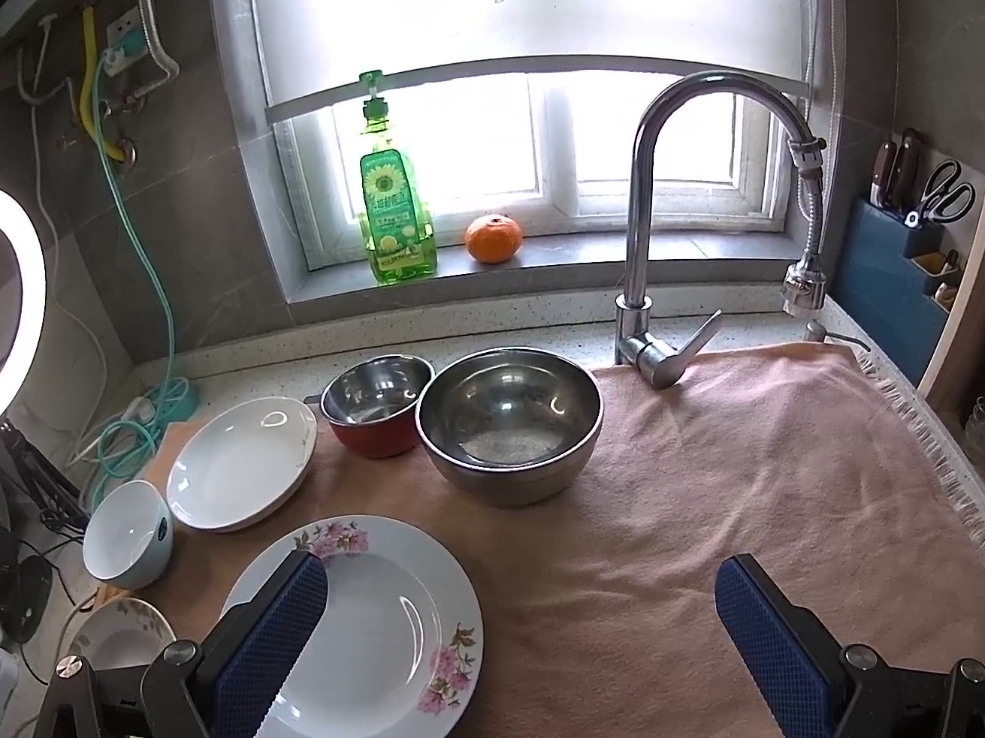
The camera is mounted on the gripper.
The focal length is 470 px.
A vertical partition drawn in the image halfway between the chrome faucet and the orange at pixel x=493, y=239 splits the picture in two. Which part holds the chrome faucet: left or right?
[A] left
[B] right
B
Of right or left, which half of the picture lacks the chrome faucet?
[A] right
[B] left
B
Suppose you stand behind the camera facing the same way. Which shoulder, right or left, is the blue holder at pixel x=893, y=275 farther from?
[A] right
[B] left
B
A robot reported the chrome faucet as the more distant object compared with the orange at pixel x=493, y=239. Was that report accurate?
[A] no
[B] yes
A
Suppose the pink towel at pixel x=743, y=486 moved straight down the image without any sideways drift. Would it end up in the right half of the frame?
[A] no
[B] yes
B
